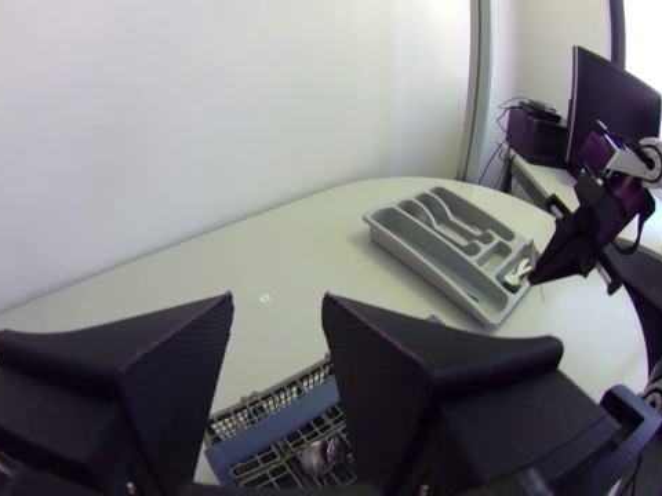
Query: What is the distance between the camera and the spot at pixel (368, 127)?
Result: Relative to the camera, the spot at pixel (368, 127) sits at a depth of 89.6 centimeters.
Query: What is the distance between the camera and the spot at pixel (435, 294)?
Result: Relative to the camera, the spot at pixel (435, 294) sits at a depth of 56.0 centimeters.
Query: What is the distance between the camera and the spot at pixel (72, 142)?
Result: Relative to the camera, the spot at pixel (72, 142) sits at a depth of 41.6 centimeters.
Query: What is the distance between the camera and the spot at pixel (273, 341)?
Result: Relative to the camera, the spot at pixel (273, 341) sits at a depth of 47.3 centimeters.
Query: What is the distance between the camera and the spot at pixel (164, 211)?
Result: Relative to the camera, the spot at pixel (164, 211) sits at a depth of 62.0 centimeters.
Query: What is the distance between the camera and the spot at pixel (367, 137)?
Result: Relative to the camera, the spot at pixel (367, 137) sits at a depth of 91.5 centimeters.
